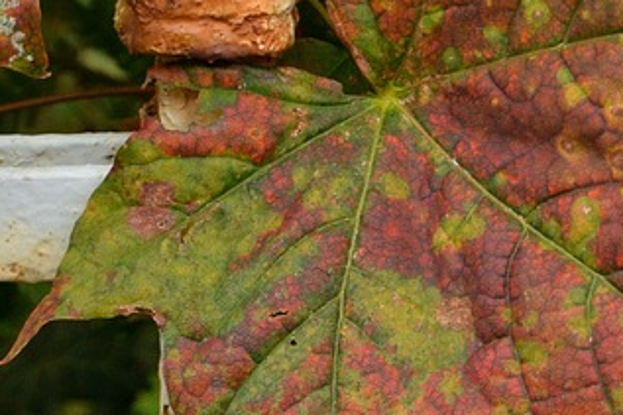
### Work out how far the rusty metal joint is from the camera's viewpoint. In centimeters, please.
50.2 centimetres

